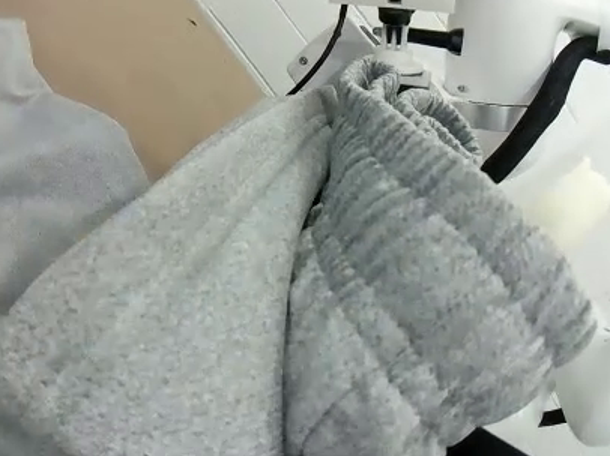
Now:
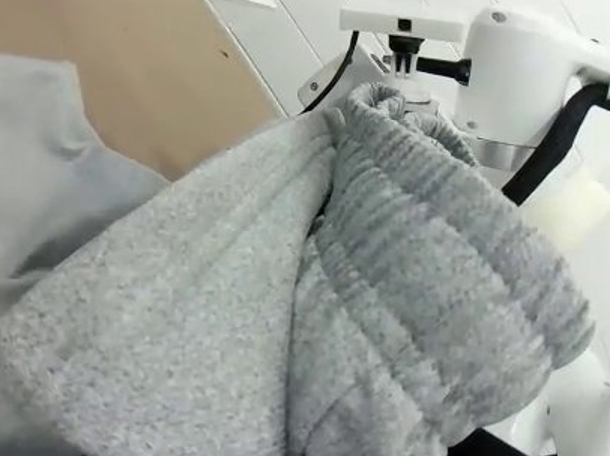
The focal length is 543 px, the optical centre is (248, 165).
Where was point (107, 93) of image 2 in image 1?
[61, 51]
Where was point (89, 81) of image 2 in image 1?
[42, 39]
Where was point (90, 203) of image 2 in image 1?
[39, 145]
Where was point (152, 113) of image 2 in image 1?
[109, 70]
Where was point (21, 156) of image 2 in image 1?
out of view
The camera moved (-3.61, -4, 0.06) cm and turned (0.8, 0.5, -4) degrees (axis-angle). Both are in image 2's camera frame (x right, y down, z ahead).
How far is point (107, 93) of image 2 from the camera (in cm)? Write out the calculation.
Match in image 1: (61, 51)
Lens distortion: too large to triangulate
Depth ≈ 40.4 cm
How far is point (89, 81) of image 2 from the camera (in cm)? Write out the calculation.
Match in image 1: (42, 39)
Lens distortion: too large to triangulate
Depth ≈ 38.9 cm
